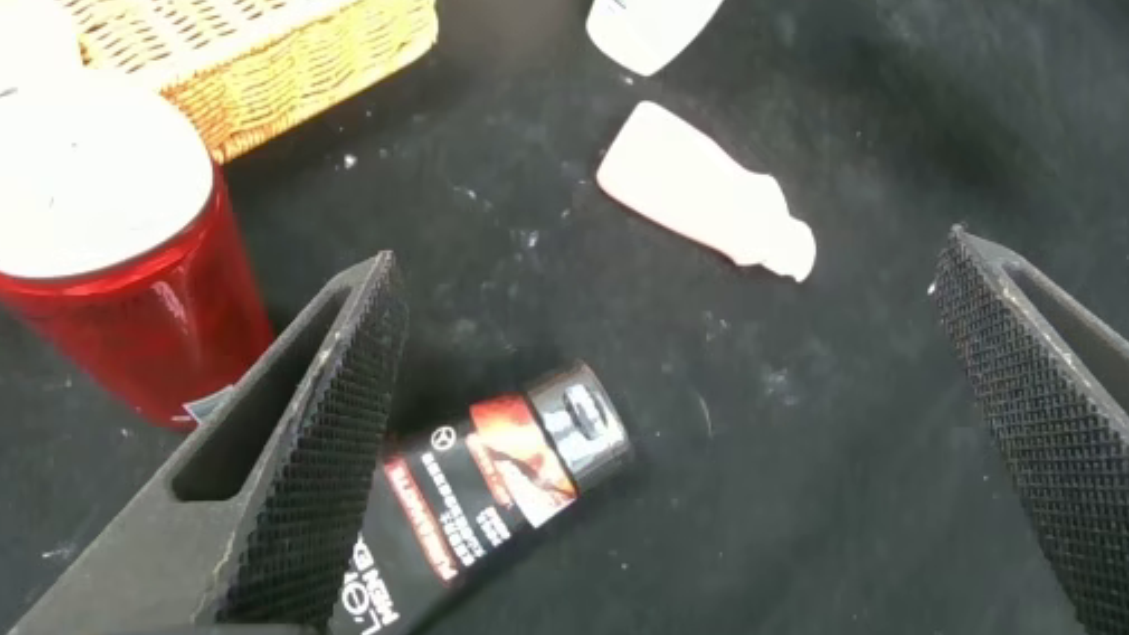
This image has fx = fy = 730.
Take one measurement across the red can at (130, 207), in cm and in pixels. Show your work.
True size ≈ 5.9 cm
Endpoints: (35, 327), (192, 130)
Apparent size = √((192 - 35)² + (327 - 130)²) = 252 px
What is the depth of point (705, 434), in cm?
33.2
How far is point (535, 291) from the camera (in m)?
0.34
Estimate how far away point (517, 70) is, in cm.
38.2
